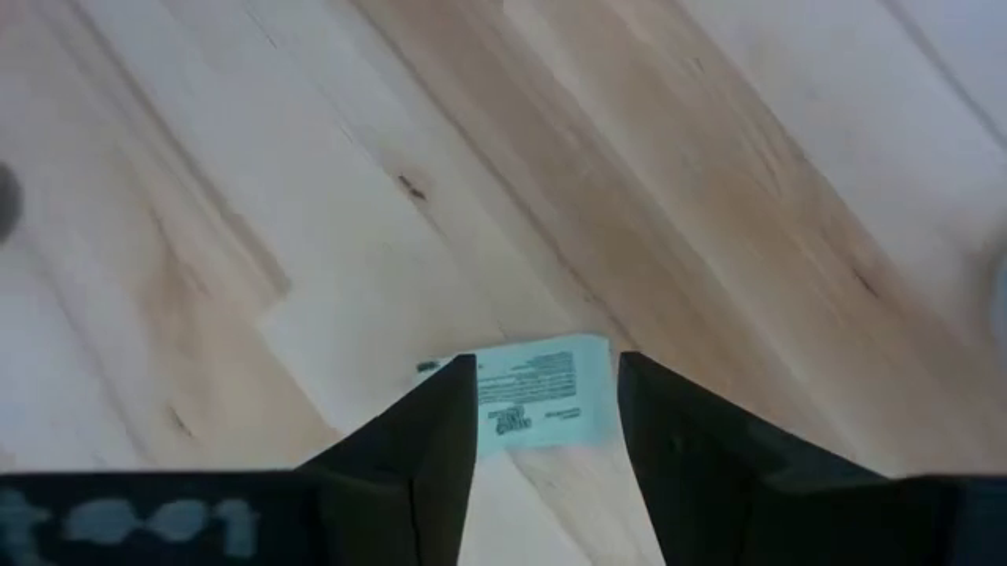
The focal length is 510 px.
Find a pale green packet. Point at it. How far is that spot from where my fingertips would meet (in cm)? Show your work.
Where the fingertips would meet: pixel (554, 378), depth ≈ 11.0 cm
Pale green packet: pixel (546, 385), depth ≈ 16.4 cm
Forward = object depth − fingertip depth = 16.4 − 11.0 = 5.4 cm
Right of the fingertips ≈ 0.3 cm
Down from the fingertips ≈ 1.2 cm
Total distance = √(forward² + right² + down²) = √(5.4² + 0.3² + 1.2²) = 5.5 cm
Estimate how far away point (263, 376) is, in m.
0.176
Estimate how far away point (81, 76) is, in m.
0.181
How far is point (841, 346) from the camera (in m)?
0.158
